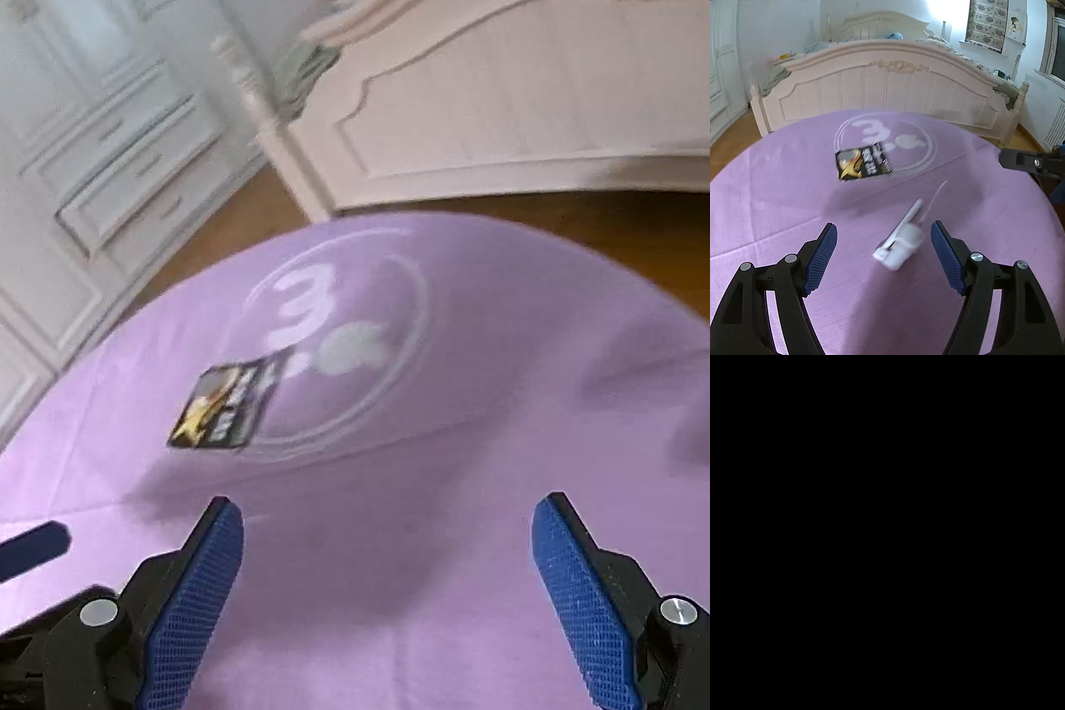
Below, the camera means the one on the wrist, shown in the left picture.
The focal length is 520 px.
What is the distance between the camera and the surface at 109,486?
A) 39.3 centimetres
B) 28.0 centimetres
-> B)
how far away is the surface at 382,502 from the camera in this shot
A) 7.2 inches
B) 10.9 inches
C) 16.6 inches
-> A)
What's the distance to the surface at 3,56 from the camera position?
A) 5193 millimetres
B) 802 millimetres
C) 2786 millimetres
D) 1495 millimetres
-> D)
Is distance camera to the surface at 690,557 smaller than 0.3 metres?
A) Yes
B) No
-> A)
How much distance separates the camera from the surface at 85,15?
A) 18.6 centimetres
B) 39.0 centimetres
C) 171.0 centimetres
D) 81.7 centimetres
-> C)
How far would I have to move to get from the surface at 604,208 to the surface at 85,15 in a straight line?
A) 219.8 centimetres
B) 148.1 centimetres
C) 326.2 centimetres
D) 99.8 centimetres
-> A)
